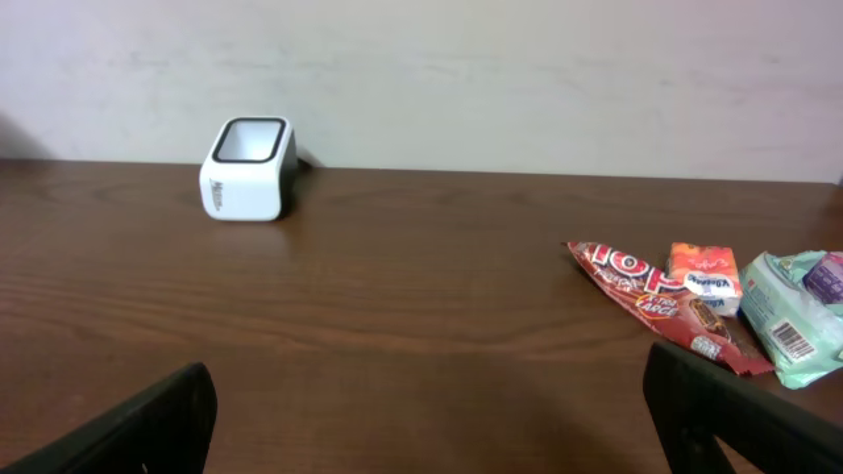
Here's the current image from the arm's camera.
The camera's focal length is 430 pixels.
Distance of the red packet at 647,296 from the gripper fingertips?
approximately 0.32 metres
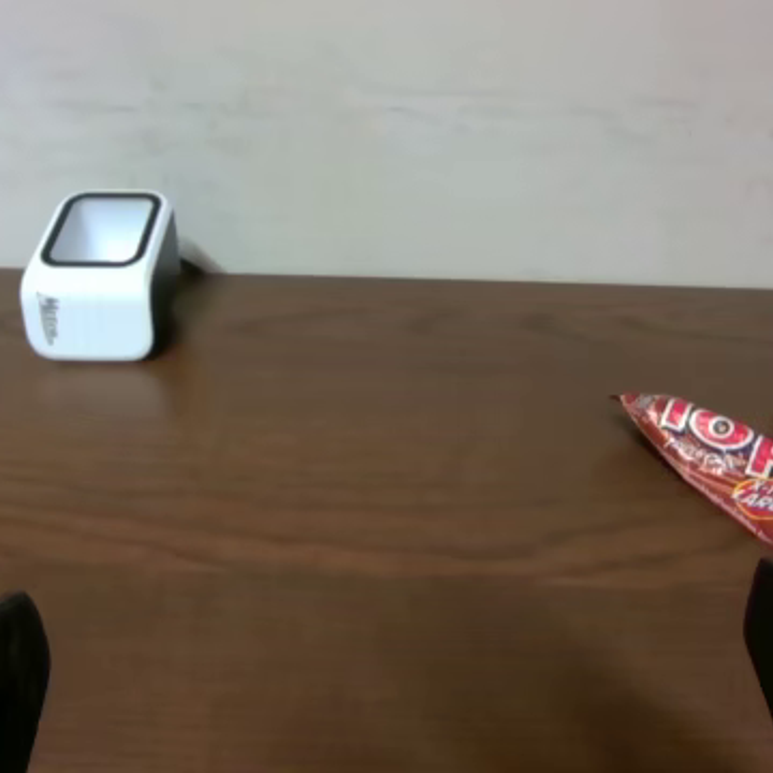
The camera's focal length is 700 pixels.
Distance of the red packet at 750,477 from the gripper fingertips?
approximately 0.32 metres
